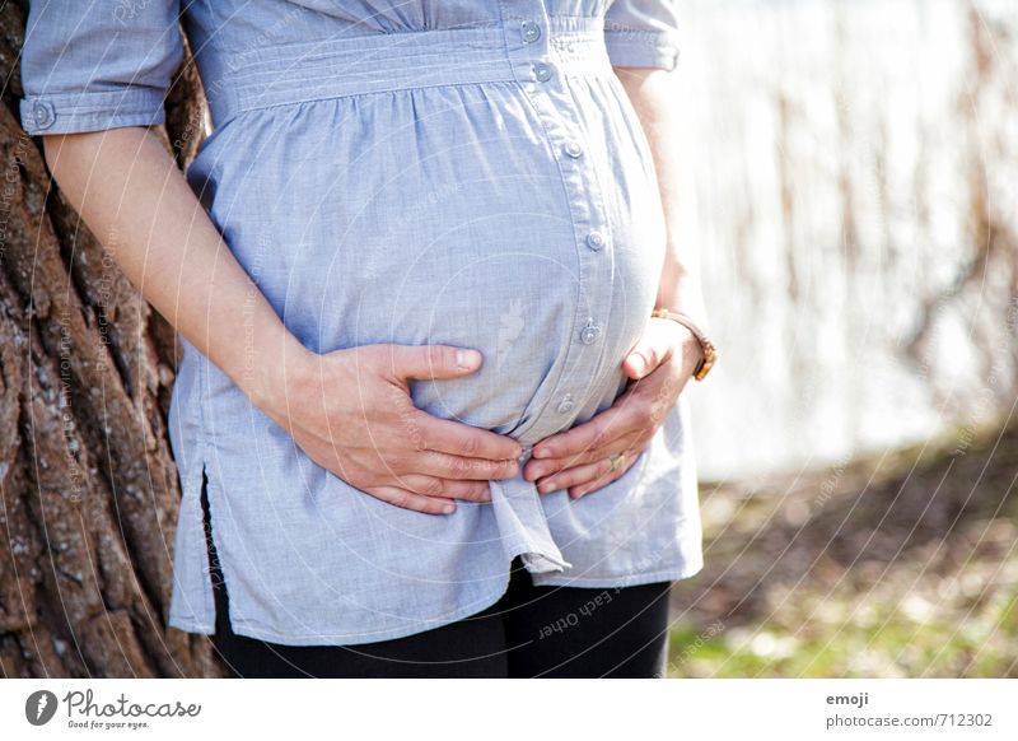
(1) At what distance from the camera does the sleeve cuff at <90, 111> appear, in centimeters? Round it. Answer in a sentence.
Solution: It's roughly 139 centimeters from the lens.
